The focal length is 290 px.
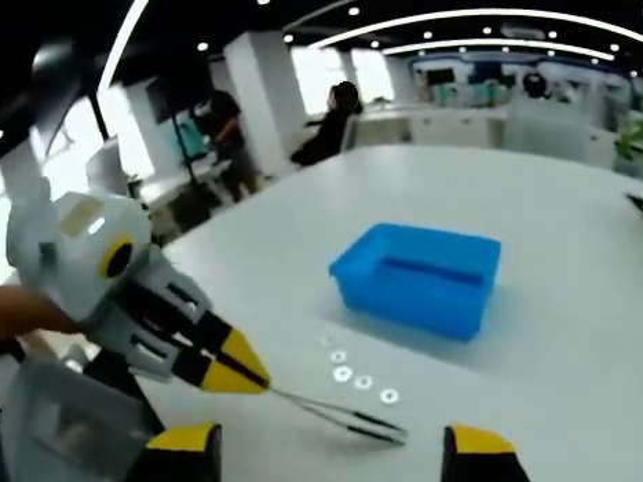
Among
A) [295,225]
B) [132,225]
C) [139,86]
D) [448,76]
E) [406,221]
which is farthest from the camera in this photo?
[448,76]

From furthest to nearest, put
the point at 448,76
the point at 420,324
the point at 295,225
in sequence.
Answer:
the point at 448,76, the point at 295,225, the point at 420,324

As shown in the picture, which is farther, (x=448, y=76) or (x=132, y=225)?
(x=448, y=76)

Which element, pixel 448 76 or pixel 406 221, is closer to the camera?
pixel 406 221

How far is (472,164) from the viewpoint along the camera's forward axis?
0.754 meters

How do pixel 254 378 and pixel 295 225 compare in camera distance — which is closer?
pixel 254 378

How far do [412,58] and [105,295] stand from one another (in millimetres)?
6612

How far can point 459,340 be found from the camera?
251 millimetres

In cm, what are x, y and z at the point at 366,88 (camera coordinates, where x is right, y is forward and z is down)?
(89.7, 542.1, -318.1)

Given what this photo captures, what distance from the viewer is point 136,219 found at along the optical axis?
0.137m

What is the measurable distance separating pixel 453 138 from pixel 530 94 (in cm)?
300.6

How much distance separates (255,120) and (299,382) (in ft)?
13.822

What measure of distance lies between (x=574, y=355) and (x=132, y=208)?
1.218ft

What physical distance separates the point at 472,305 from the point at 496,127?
9.157 feet

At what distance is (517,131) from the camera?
3.933ft

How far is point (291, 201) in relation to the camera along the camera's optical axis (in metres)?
0.763

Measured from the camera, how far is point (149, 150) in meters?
3.652

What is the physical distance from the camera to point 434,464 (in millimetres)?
153

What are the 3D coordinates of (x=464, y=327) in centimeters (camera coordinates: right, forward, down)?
(13.3, 23.9, 7.6)

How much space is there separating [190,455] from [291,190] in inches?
32.16

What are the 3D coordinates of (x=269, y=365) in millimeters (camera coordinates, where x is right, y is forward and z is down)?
(-56, 283, 129)

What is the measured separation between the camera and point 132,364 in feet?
0.471

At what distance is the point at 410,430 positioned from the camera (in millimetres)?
184
